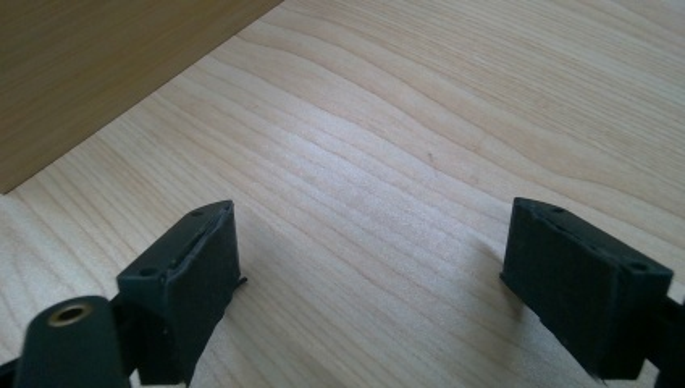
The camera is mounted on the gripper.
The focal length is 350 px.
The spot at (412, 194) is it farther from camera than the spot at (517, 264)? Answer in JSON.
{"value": true}
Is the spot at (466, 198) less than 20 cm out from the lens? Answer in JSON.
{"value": true}
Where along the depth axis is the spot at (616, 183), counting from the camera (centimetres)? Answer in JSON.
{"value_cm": 11.7}
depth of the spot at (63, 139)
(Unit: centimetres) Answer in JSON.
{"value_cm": 11.7}
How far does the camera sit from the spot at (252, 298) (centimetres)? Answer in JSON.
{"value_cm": 9.8}
